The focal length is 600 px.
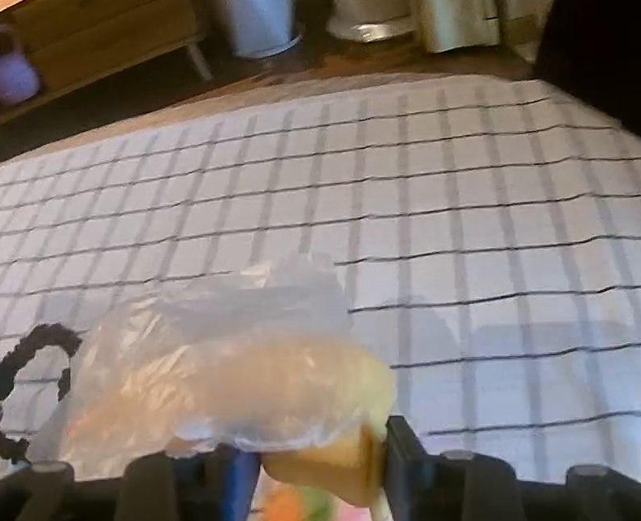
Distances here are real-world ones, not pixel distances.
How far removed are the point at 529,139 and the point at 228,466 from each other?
0.46 metres

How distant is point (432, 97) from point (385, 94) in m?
0.05

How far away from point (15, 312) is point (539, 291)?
422mm

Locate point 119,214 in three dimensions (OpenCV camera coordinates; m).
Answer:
(-0.187, -0.044, 0.548)

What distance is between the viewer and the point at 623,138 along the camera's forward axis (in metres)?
0.47

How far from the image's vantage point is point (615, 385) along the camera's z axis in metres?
0.32

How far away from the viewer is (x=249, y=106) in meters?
0.64

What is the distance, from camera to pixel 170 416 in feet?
0.46

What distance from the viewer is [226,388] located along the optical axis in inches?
5.50

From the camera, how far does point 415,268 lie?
0.42m

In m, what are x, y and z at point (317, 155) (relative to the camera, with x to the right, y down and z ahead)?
(-0.003, -0.093, 0.539)

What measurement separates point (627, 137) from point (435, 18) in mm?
1162

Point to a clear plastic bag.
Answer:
[223,376]

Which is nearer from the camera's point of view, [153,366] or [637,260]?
[153,366]

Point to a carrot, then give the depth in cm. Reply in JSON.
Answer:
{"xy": [287, 514], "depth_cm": 22.7}

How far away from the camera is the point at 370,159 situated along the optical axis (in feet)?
1.69

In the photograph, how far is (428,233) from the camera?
0.44 meters

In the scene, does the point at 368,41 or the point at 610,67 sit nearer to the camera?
the point at 610,67

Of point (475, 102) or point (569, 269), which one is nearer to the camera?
point (569, 269)
